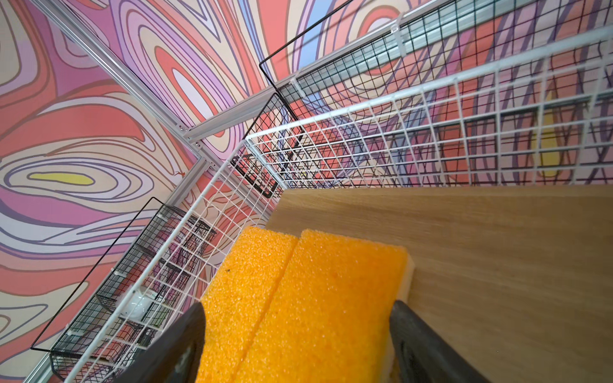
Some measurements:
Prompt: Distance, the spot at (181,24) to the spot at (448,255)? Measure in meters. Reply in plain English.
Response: From the spot at (181,24) to the spot at (448,255) it is 0.532 m.

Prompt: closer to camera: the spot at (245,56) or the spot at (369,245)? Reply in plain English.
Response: For the spot at (245,56) versus the spot at (369,245), closer to the camera is the spot at (369,245).

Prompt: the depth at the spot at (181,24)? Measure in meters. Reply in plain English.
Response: In camera coordinates, the spot at (181,24) has a depth of 0.407 m.

